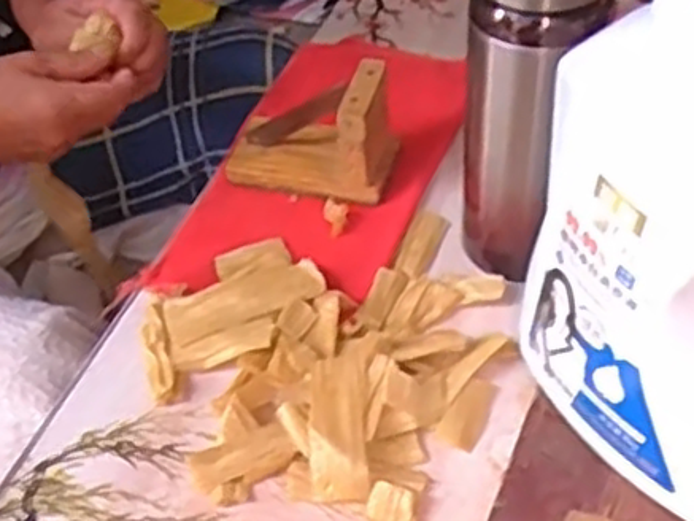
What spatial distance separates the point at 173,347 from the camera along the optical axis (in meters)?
0.583

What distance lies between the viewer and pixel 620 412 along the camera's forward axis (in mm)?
455

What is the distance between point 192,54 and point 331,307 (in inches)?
15.10

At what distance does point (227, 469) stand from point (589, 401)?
0.635 ft

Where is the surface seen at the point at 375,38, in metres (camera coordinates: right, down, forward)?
(0.024, -0.188, 0.822)

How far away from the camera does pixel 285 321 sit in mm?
577

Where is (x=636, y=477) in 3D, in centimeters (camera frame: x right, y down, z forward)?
(14.0, 10.5, 47.3)

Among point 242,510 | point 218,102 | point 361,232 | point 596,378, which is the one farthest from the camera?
point 218,102

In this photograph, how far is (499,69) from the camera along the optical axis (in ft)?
1.713

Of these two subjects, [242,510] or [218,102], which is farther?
[218,102]

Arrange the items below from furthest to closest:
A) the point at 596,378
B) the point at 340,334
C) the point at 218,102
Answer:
the point at 218,102 > the point at 340,334 > the point at 596,378

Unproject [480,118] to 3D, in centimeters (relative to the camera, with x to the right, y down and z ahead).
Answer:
(7.6, -8.1, 55.4)

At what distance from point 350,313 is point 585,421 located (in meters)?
0.158

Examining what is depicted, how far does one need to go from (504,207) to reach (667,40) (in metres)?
0.240

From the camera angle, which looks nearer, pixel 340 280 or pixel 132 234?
pixel 340 280

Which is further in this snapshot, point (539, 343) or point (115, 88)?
point (115, 88)

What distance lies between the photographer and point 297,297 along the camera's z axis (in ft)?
1.940

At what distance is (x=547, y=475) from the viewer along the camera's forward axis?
1.631 ft

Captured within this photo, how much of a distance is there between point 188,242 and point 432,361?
0.195m

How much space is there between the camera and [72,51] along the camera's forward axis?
2.200ft

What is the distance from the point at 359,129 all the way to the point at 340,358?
0.518 feet

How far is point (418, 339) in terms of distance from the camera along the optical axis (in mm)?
567

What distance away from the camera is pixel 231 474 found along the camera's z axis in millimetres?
520
